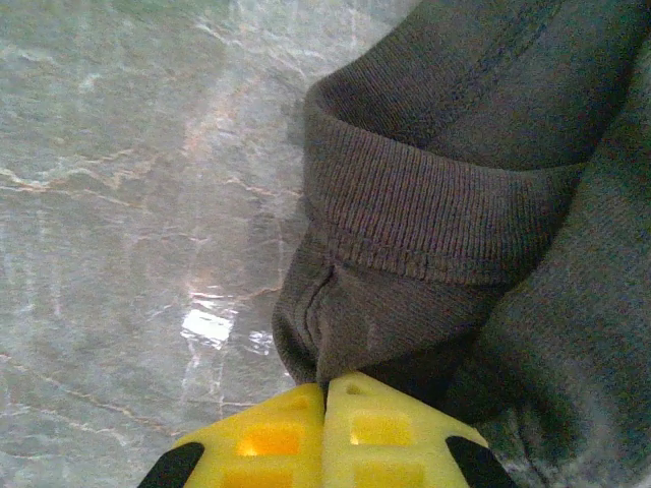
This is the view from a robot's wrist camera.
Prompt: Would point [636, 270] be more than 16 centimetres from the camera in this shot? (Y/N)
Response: N

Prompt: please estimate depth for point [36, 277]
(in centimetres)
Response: 11.3

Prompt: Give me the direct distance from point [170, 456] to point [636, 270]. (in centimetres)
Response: 8.8

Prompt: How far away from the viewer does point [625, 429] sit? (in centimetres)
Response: 7.8

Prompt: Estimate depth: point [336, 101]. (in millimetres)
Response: 92

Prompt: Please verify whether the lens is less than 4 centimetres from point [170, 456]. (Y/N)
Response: N

